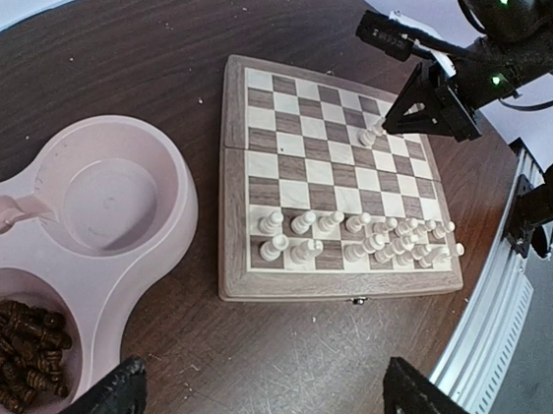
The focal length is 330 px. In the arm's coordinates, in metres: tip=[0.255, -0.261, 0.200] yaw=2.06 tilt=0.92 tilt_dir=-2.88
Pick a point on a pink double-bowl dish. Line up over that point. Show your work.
Pink double-bowl dish: at (126, 233)
Spot straight below the gripper: (202, 365)
Error right in the picture ~ -0.076 m
Error up in the picture ~ 0.106 m
Picture right, in the arm's axes = (cos(yaw), sin(yaw)) = (cos(2.06), sin(2.06)) = (-0.470, 0.883)
Picture up, in the arm's axes = (-sin(yaw), cos(yaw)) = (-0.883, -0.470)
Move = error right * picture right + error up * picture up = -0.076 * (-0.470, 0.883) + 0.106 * (-0.883, -0.470) = (-0.058, -0.117) m
New position = tip + move = (0.255, -0.261) + (-0.058, -0.117) = (0.197, -0.378) m
Distance to move = sqrt((-0.058)**2 + (-0.117)**2) = 0.131 m
Lined up already (within 0.02 m)? 0.131 >= 0.02, so no
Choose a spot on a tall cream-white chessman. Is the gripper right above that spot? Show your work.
Tall cream-white chessman: at (276, 245)
Spot straight below the gripper: (202, 365)
Error right in the picture ~ 0.056 m
Error up in the picture ~ 0.105 m
Picture right, in the arm's axes = (cos(yaw), sin(yaw)) = (cos(2.06), sin(2.06)) = (-0.470, 0.883)
Picture up, in the arm's axes = (-sin(yaw), cos(yaw)) = (-0.883, -0.470)
Move = error right * picture right + error up * picture up = 0.056 * (-0.470, 0.883) + 0.105 * (-0.883, -0.470) = (-0.119, 0.000) m
New position = tip + move = (0.255, -0.261) + (-0.119, 0.000) = (0.136, -0.261) m
Distance to move = sqrt((-0.119)**2 + 0.000**2) = 0.119 m
Lined up (within 0.02 m)? 0.119 >= 0.02, so no
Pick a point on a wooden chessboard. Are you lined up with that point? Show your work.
Wooden chessboard: at (294, 157)
Spot straight below the gripper: (202, 365)
Error right in the picture ~ 0.077 m
Error up in the picture ~ 0.202 m
Picture right, in the arm's axes = (cos(yaw), sin(yaw)) = (cos(2.06), sin(2.06)) = (-0.470, 0.883)
Picture up, in the arm's axes = (-sin(yaw), cos(yaw)) = (-0.883, -0.470)
Move = error right * picture right + error up * picture up = 0.077 * (-0.470, 0.883) + 0.202 * (-0.883, -0.470) = (-0.215, -0.027) m
New position = tip + move = (0.255, -0.261) + (-0.215, -0.027) = (0.040, -0.288) m
Distance to move = sqrt((-0.215)**2 + (-0.027)**2) = 0.217 m
Lined up (within 0.02 m)? 0.217 >= 0.02, so no
